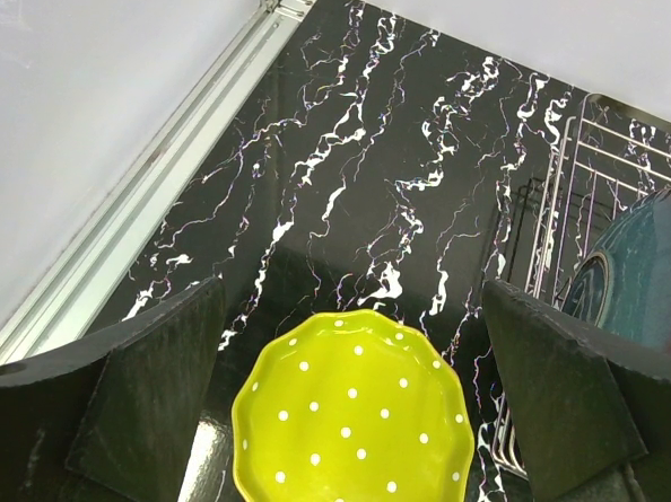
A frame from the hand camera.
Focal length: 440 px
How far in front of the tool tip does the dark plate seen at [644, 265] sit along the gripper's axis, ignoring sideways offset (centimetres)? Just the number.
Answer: 9.5
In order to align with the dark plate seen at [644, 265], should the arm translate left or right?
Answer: right
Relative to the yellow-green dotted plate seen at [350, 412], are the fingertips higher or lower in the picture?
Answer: higher
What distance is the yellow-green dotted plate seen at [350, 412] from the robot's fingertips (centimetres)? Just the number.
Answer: 25.0
